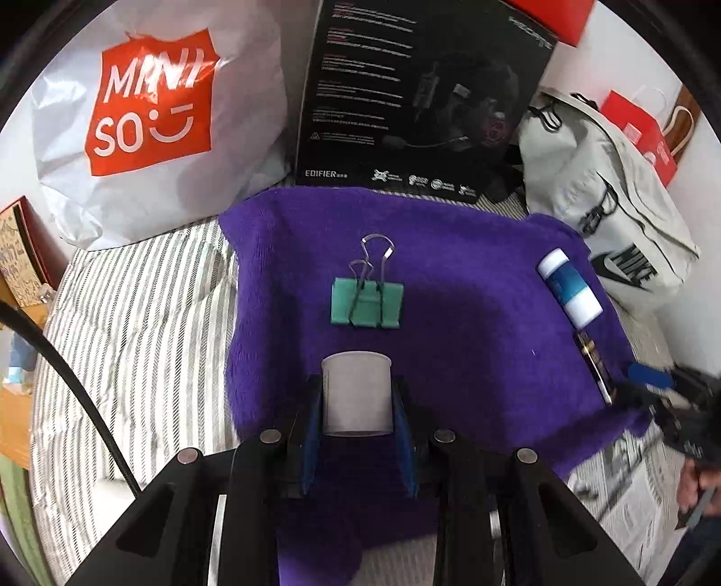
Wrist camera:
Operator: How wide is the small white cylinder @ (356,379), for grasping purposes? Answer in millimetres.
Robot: Approx. 27 mm.
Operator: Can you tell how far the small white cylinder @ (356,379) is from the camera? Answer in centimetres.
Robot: Approx. 10.6 cm.
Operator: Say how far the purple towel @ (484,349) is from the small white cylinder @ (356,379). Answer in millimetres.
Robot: Approx. 112 mm.
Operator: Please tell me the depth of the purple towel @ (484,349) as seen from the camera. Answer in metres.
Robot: Approx. 0.175 m.
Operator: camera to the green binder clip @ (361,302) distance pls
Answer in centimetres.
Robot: Approx. 15.9 cm.
